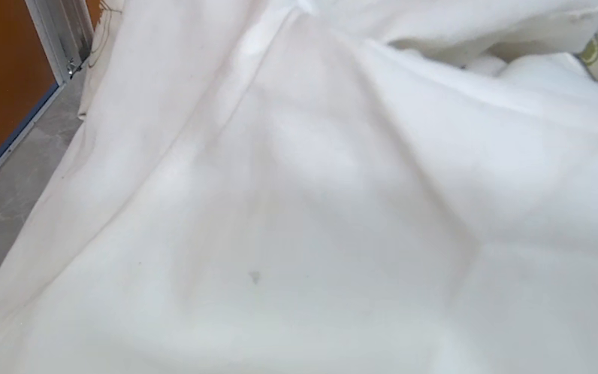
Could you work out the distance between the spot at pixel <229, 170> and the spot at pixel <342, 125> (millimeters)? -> 28
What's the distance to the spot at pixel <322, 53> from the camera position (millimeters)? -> 100
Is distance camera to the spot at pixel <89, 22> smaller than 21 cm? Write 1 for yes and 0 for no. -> 0
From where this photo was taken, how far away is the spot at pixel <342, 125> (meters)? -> 0.099
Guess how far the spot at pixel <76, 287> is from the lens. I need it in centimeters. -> 11.6
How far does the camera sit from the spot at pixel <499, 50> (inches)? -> 5.1
